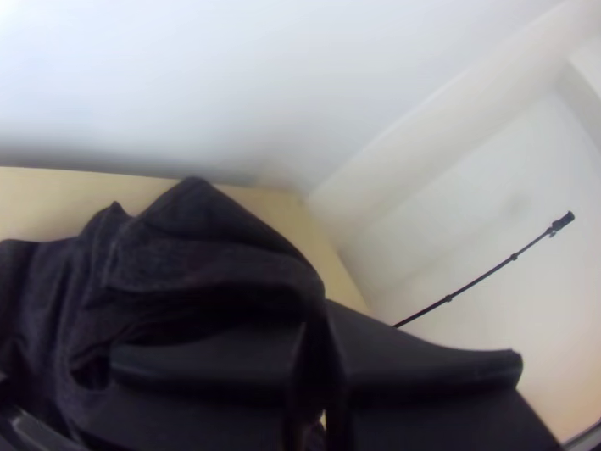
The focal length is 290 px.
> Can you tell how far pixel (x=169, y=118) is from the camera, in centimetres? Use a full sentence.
Measured from the camera, pixel (x=169, y=118) is 38.5 cm away.
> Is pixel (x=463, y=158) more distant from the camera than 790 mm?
Yes
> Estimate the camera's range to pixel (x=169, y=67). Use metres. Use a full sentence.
The z-distance from the camera to pixel (x=169, y=67) is 0.310 m.
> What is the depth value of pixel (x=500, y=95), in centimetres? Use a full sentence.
From where the picture was taken, pixel (x=500, y=95) is about 92.2 cm away.
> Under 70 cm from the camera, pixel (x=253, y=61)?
Yes
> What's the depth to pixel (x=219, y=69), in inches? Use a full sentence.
From where the picture was taken, pixel (x=219, y=69) is about 14.1 in away.
